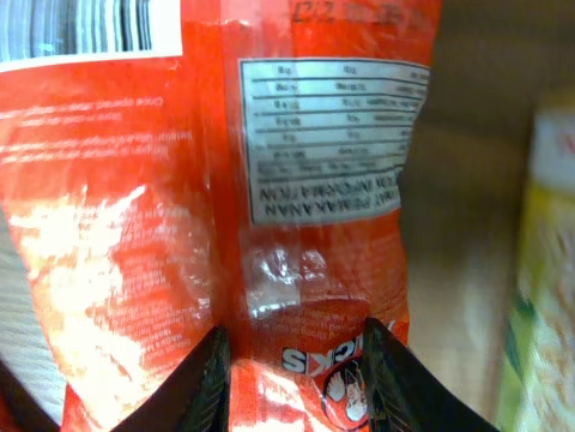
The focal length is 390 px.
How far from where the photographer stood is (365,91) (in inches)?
3.61

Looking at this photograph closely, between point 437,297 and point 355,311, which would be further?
point 437,297

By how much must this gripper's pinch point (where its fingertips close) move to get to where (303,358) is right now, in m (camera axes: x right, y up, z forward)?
(0.005, -0.001, 0.002)

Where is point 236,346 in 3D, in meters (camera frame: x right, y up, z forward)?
(-0.013, -0.033, 0.100)

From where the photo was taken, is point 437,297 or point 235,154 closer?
point 235,154

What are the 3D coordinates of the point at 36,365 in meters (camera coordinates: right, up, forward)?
(-0.080, -0.048, 0.123)

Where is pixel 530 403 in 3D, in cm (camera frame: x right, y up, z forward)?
(6.9, -5.3, 11.0)

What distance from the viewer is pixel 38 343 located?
12.2cm

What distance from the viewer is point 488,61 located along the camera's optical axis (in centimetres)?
10.7

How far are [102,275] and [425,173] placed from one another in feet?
0.301

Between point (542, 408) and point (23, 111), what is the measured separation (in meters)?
0.153

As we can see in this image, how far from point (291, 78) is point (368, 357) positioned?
65mm

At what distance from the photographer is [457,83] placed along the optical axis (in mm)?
108

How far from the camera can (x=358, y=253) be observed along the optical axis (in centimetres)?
9.7

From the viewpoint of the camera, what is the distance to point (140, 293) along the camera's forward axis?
0.316ft

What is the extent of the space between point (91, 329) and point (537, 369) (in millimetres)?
120

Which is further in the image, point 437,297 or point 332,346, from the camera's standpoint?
point 437,297

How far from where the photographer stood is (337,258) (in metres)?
0.096

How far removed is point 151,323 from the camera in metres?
0.098

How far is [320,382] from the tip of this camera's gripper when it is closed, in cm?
1.2

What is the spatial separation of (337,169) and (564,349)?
0.242 feet

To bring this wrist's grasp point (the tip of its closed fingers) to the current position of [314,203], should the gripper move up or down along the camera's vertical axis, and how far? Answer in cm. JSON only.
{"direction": "up", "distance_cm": 3.7}

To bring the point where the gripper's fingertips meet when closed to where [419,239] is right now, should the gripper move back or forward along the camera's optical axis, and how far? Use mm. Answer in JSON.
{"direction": "forward", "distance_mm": 22}

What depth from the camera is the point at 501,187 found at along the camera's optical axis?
115mm
